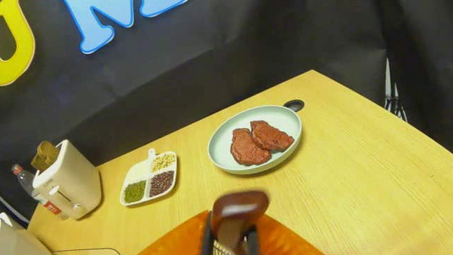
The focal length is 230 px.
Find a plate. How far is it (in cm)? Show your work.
Location: (281, 118)
Opposite edges: (208, 156), (301, 125)
Size in pixels = sqrt((301 - 208)**2 + (156 - 125)**2) = 98 px
Actual size ~ 19.4 cm
Distance from the camera = focal length * actual size / size in pixels = 230 * 19.4 / 98 = 45.5 cm
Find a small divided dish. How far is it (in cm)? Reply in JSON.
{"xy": [141, 174], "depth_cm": 49.5}
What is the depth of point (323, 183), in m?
0.295
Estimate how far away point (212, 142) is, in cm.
47.4
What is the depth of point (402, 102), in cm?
62.3
